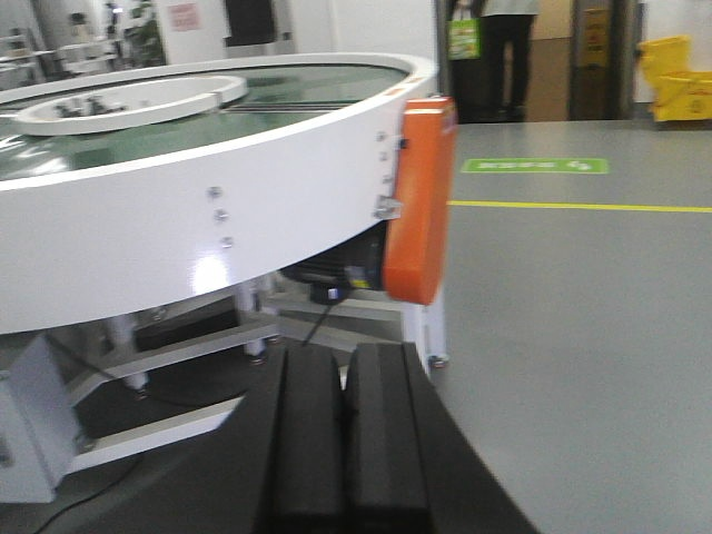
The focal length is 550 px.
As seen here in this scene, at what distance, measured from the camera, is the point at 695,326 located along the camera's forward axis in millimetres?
1652

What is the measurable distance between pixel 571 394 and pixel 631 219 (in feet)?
4.105

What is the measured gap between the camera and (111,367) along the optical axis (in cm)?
149.7

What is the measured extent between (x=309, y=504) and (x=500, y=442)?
137.6 cm

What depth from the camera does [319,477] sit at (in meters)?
0.085

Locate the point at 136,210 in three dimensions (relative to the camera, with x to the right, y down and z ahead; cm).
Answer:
(-31.2, -4.7, 81.5)

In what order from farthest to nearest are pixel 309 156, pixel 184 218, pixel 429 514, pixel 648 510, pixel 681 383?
pixel 681 383 → pixel 648 510 → pixel 309 156 → pixel 184 218 → pixel 429 514

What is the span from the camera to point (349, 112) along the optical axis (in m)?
0.994

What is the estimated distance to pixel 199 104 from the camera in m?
1.347

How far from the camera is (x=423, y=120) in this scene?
1.096m

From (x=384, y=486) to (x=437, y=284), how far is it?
1.124 m

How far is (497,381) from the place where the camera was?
1.534m

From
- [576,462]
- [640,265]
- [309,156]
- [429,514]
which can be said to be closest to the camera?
[429,514]

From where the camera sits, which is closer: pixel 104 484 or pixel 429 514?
pixel 429 514

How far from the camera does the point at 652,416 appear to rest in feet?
4.415

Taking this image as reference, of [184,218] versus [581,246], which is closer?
[184,218]

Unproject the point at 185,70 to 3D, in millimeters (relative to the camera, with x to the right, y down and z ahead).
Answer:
(-640, -685, 2187)

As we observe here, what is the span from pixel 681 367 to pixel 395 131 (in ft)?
3.467

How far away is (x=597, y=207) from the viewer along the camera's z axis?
2562 millimetres

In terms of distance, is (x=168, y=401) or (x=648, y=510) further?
(x=168, y=401)

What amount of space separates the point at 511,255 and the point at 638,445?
1.044 metres

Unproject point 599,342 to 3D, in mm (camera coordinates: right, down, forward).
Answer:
(751, 295, 1639)

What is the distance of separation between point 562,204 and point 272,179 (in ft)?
6.930
